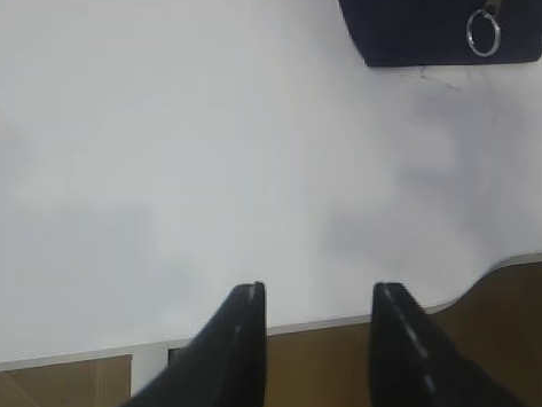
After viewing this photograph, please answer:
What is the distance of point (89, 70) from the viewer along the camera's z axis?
1.398 feet

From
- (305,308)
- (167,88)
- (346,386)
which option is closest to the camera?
(305,308)

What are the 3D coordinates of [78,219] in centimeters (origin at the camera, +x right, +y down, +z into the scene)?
(-12.2, 1.0, 37.0)

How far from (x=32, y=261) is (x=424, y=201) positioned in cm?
25.0

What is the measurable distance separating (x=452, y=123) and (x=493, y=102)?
0.038 m

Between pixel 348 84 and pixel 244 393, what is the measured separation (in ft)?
1.146

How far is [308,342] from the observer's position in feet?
3.328

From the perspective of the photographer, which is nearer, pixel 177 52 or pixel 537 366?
pixel 177 52

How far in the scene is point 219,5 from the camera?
45.5 centimetres

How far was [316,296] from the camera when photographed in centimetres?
34.5

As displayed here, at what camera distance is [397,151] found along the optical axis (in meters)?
0.389

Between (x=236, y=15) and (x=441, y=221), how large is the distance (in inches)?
9.09

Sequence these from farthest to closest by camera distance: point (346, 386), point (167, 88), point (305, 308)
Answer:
1. point (346, 386)
2. point (167, 88)
3. point (305, 308)

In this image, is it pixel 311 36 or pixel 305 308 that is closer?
pixel 305 308

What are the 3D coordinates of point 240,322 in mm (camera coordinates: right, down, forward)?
(-5, 20, 99)

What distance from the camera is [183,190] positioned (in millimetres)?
378

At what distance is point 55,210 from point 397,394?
0.323 m

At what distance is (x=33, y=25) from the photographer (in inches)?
17.58

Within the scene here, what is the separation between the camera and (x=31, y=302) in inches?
13.65

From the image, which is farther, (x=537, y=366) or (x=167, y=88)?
(x=537, y=366)

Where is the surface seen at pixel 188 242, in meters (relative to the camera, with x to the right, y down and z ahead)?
(-0.052, 0.024, 0.362)

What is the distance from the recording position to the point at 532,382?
3.435 ft

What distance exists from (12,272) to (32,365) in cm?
5.7
